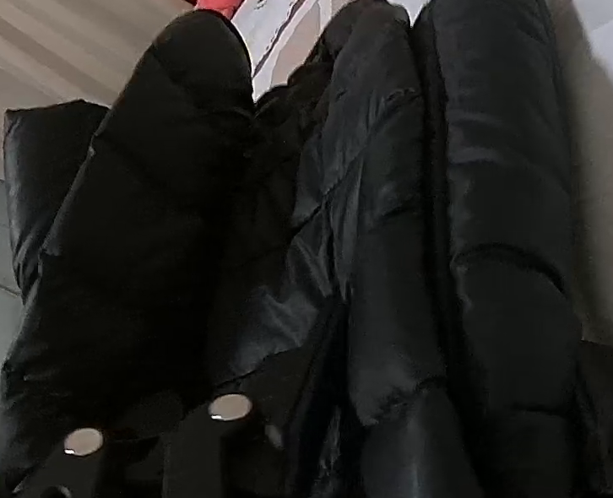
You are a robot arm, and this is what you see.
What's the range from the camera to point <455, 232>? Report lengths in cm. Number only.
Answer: 9.7
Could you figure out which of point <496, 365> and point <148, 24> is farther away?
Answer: point <148, 24>
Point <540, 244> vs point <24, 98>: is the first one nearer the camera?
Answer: Yes.
